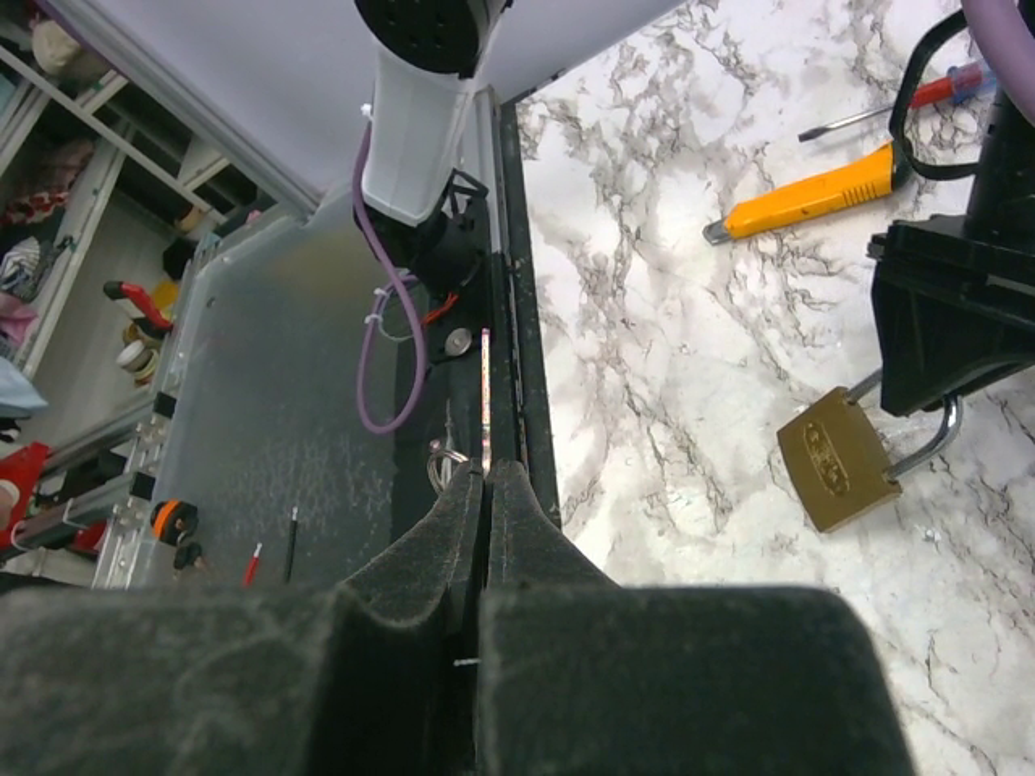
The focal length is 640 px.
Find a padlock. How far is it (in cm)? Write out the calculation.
Position in the image: (843, 472)
Edges: (849, 390), (902, 492)
Apparent size = √((902 - 849)² + (492 - 390)²) = 115 px
Actual size ≈ 6.2 cm
Distance = focal length × actual size / apparent size = 640 × 6.2 / 115 = 34.5 cm
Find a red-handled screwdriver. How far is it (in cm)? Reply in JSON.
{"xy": [964, 81], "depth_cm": 42.1}
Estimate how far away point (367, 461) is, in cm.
58.3
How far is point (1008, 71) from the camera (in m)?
0.208
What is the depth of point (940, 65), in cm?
45.5
